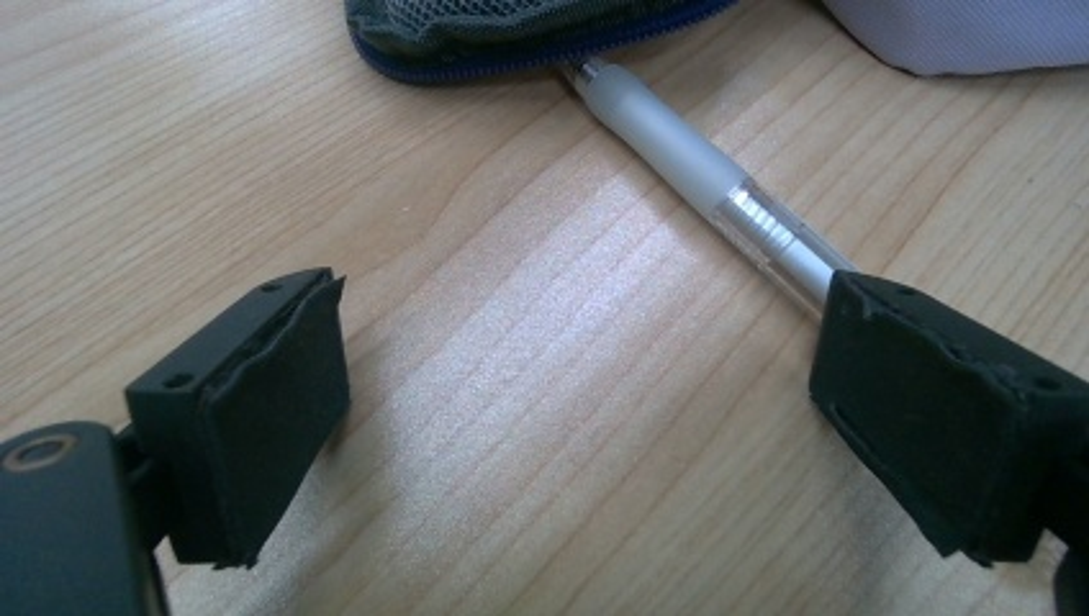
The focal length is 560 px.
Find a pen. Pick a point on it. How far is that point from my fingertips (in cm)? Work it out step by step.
Where the fingertips would meet: at (592, 345), depth ≈ 11.4 cm
Pen: at (761, 227), depth ≈ 10.5 cm
Forward = object depth - fingertip depth = 10.5 - 11.4 = -0.9 cm
Right of the fingertips ≈ 3.1 cm
Down from the fingertips ≈ -2.3 cm
Straight-line distance = sqrt(forward^2 + right^2 + down^2) = sqrt((-0.9)^2 + 3.1^2 + (-2.3)^2) = 4.0 cm
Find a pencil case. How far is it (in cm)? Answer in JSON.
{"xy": [430, 42], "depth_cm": 11.5}
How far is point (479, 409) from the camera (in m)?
0.099
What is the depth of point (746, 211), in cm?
10.6
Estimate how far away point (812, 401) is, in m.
0.100
